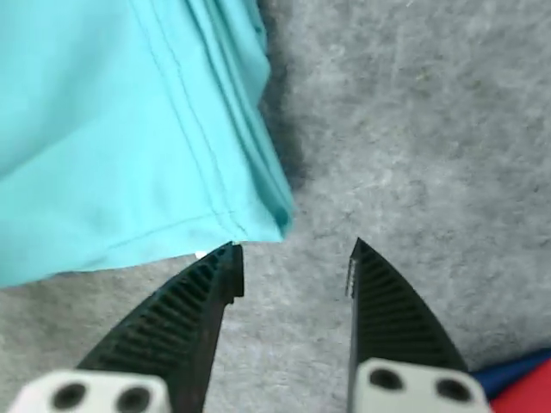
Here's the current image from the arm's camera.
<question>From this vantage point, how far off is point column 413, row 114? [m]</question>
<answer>0.146 m</answer>
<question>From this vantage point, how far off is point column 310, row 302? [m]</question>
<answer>0.195 m</answer>
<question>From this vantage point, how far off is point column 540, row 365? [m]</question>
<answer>0.197 m</answer>
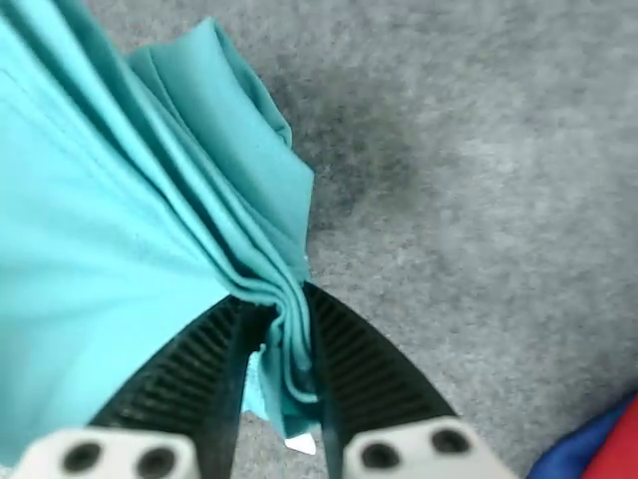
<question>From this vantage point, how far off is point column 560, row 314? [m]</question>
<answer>0.210 m</answer>
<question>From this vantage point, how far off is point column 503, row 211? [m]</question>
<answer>0.197 m</answer>
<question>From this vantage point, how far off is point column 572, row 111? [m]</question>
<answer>0.181 m</answer>
